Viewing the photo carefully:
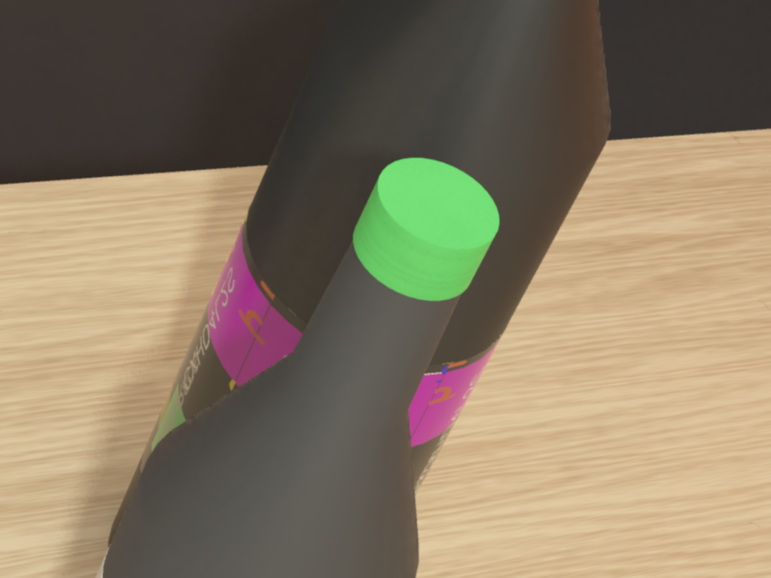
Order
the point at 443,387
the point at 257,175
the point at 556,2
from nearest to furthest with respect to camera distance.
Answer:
the point at 556,2
the point at 443,387
the point at 257,175

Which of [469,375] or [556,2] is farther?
[469,375]

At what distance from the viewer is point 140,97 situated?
4.972ft

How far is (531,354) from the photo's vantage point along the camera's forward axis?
105.6 cm

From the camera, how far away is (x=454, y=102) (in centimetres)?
73.2

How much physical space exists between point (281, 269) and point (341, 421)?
0.156 meters

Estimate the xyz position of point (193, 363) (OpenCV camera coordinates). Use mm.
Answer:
(-61, 24, 838)

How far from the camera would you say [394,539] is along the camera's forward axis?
662 mm

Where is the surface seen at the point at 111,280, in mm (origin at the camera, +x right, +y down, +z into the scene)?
(-104, -3, 1001)

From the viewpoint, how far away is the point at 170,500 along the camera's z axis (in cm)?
66.1

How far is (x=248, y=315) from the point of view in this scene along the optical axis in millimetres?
803

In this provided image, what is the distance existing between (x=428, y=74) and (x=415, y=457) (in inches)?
5.84

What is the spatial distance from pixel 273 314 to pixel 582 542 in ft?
0.787

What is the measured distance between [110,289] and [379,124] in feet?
0.925

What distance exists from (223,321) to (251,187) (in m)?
0.257

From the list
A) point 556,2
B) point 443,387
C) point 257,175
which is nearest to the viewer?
point 556,2

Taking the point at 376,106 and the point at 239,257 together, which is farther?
the point at 239,257

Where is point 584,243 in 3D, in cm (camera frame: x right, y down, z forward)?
(8.4, -1.9, 111.9)

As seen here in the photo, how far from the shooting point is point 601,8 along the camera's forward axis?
2735 millimetres

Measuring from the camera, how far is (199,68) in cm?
151.9

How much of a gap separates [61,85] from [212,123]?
11.6 centimetres

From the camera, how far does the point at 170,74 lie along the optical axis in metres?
1.512
